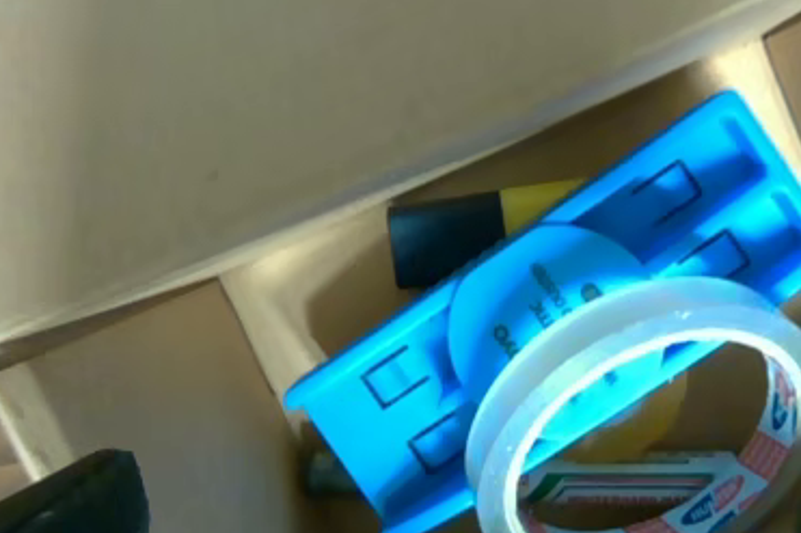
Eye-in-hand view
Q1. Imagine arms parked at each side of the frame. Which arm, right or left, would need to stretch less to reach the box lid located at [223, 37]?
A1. left

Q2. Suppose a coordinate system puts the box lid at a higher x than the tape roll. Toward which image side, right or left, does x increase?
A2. left

